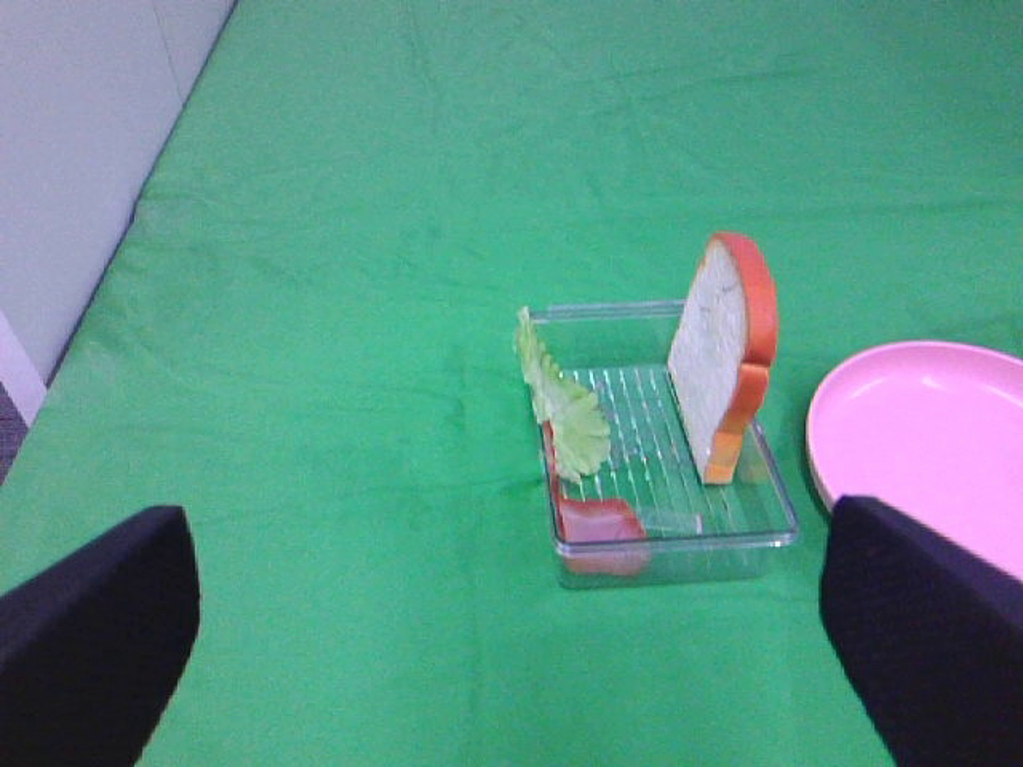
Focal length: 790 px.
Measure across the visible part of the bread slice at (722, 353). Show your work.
True size: about 14.3 cm
Endpoints: (692, 457), (756, 244)
Apparent size = sqrt((756 - 692)^2 + (457 - 244)^2) = 222 px
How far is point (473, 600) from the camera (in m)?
0.44
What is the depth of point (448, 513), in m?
0.48
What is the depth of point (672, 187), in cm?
75.0
